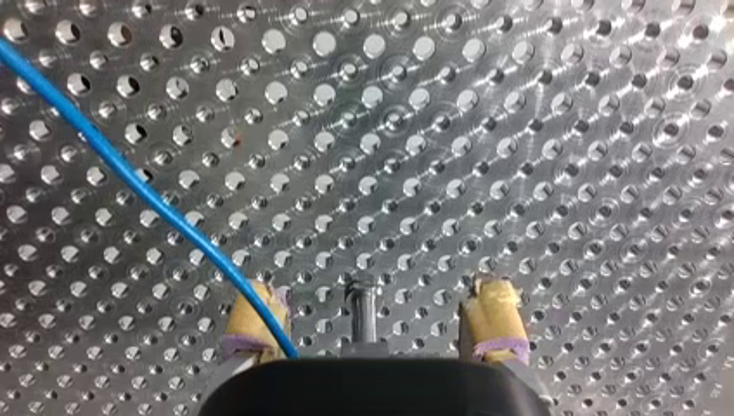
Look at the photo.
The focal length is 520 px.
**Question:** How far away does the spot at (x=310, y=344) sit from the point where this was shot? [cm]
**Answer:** 27.4 cm

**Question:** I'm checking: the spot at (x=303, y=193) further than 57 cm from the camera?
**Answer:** no

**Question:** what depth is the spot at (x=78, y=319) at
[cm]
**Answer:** 26.4 cm

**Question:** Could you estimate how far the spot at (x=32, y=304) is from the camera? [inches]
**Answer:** 10.2 in

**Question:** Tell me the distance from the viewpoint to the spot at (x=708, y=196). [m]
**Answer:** 0.241 m

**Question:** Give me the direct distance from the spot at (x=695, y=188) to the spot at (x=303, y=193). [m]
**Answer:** 0.178 m

